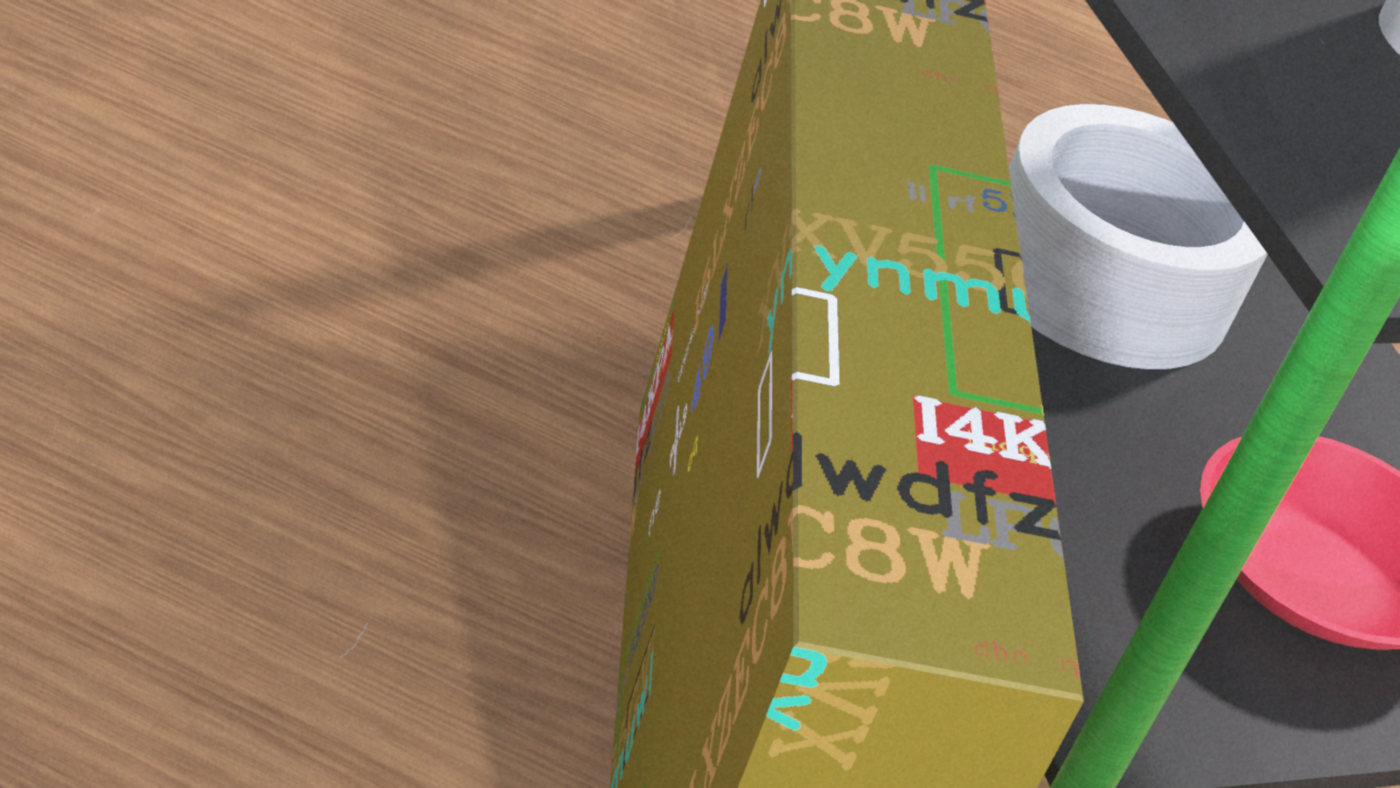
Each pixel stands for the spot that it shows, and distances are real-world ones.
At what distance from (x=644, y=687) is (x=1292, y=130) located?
0.227 meters

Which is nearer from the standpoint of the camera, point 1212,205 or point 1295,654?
point 1295,654

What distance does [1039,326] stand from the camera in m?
0.794

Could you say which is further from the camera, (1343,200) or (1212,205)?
(1212,205)

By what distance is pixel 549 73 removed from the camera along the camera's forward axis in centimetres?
86.5

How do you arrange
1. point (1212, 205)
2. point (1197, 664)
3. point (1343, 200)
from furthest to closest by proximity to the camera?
point (1212, 205)
point (1197, 664)
point (1343, 200)

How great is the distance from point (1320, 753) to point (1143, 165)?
0.267m

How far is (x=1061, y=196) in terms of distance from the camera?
2.553 feet

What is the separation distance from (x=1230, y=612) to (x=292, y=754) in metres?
0.311

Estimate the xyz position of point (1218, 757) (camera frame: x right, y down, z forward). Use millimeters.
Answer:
(158, 111, 652)

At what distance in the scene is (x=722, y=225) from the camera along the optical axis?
60.2 centimetres

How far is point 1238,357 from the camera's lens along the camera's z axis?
813mm

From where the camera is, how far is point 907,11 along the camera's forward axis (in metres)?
0.564

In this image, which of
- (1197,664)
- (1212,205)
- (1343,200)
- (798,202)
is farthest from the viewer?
(1212,205)

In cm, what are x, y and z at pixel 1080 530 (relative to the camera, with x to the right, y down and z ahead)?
(12.8, 4.6, 71.6)

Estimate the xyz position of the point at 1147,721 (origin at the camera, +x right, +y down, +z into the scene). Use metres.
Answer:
(0.124, 0.091, 0.590)

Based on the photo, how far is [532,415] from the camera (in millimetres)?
709

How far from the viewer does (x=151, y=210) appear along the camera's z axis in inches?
29.18

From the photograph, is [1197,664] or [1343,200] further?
[1197,664]

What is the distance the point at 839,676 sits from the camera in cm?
38.7

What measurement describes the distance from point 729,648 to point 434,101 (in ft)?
1.416

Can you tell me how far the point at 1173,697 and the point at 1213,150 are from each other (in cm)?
19.4

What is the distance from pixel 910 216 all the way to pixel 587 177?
34.1cm
